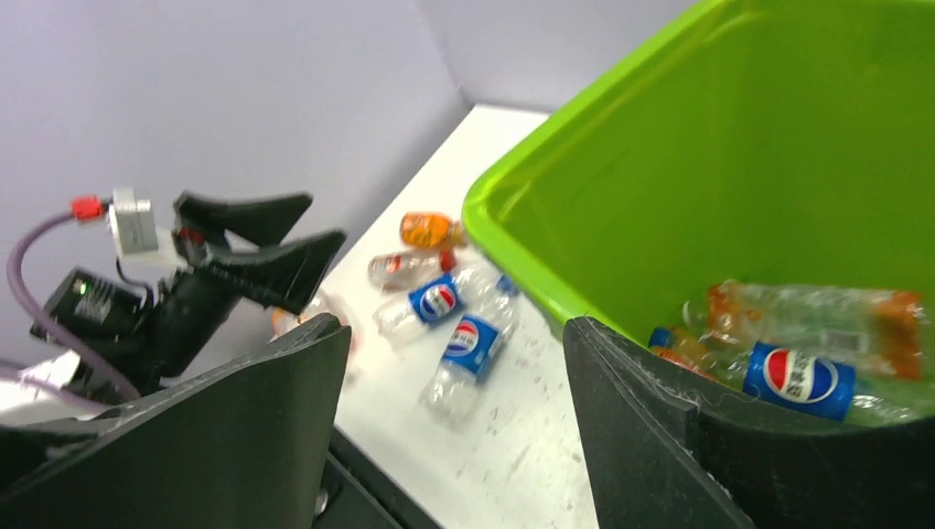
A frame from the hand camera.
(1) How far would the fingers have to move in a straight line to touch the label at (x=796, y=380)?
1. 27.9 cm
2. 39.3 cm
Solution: 2
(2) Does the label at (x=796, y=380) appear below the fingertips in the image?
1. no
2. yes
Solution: 2
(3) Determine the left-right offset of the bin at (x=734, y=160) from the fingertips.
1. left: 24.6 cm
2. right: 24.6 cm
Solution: 2
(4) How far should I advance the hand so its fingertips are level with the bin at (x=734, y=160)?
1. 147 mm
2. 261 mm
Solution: 2
